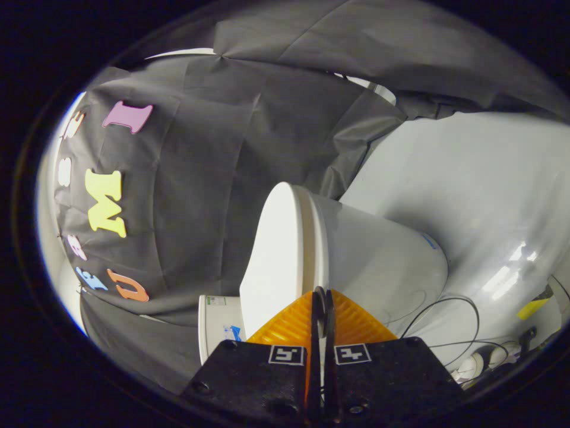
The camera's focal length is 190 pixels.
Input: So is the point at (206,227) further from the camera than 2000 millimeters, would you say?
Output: no
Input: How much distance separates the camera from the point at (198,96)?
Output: 64 centimeters
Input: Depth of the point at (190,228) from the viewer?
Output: 93 centimeters
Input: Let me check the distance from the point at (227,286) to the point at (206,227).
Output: 51 centimeters
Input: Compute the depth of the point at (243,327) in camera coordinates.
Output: 47 centimeters
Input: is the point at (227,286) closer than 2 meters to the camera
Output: yes
